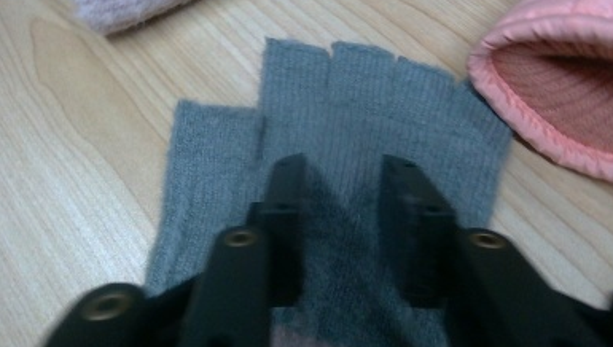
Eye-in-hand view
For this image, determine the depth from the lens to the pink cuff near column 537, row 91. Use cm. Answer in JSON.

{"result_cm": 10.9}

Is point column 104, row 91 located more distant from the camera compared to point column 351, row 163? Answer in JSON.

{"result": true}

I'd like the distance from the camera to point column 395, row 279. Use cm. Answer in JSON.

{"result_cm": 7.5}

